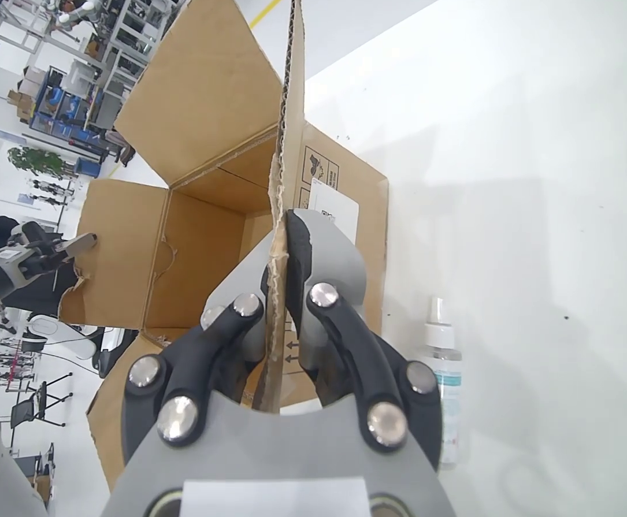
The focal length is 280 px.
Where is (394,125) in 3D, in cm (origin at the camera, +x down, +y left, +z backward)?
(-17.0, -10.3, -34.5)

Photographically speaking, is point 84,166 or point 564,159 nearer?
point 564,159

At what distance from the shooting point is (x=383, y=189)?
12.84 inches

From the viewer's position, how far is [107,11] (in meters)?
3.160

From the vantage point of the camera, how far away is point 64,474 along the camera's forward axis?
3261mm

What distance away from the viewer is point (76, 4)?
3062 mm

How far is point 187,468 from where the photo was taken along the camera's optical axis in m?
0.056

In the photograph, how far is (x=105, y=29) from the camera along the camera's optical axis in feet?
10.709

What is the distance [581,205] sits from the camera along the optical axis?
0.222m

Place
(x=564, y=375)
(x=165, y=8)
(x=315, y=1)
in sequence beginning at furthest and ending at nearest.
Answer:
(x=165, y=8), (x=315, y=1), (x=564, y=375)

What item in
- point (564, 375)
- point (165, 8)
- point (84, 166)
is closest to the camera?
point (564, 375)

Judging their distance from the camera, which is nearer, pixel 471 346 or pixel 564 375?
pixel 564 375

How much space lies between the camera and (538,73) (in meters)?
0.246

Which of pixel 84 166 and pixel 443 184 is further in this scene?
pixel 84 166

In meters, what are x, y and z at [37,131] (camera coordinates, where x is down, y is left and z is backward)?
(-2.280, 5.026, -4.208)

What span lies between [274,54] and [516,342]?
6.985 ft

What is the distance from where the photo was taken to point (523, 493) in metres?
0.222

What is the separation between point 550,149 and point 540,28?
130 mm

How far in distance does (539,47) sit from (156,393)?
0.393 meters

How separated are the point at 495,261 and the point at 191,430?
28.0 centimetres

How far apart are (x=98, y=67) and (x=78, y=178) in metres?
2.562

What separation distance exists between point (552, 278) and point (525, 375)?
3.19 inches

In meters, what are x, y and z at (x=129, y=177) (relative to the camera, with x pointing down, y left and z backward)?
(-1.140, 2.628, -3.600)
